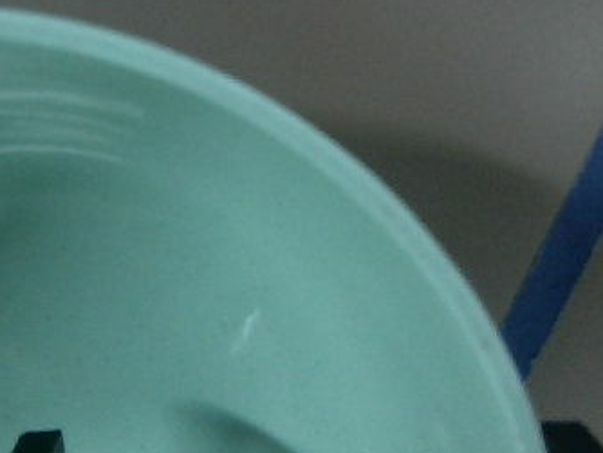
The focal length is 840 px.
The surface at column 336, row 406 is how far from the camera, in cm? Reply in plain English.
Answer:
The camera sees the surface at column 336, row 406 at a depth of 17.1 centimetres.
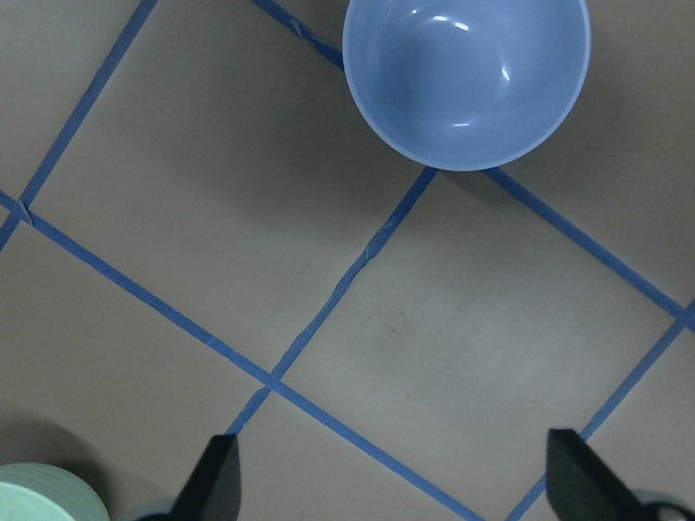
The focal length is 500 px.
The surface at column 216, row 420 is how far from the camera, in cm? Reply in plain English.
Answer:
The camera sees the surface at column 216, row 420 at a depth of 41.5 centimetres.
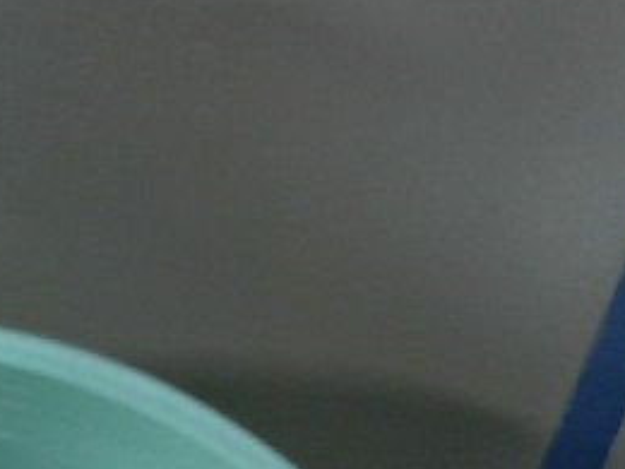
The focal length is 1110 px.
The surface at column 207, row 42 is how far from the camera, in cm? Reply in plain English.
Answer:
The camera sees the surface at column 207, row 42 at a depth of 18.2 centimetres.
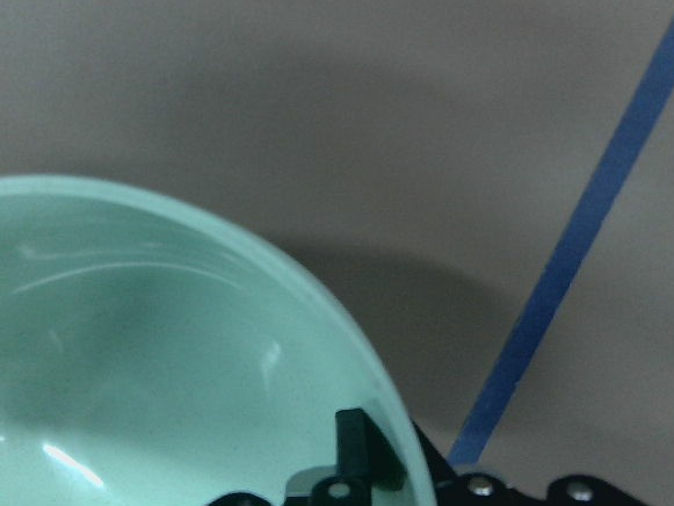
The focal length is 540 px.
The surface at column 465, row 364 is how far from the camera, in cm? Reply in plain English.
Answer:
The camera sees the surface at column 465, row 364 at a depth of 17.4 centimetres.
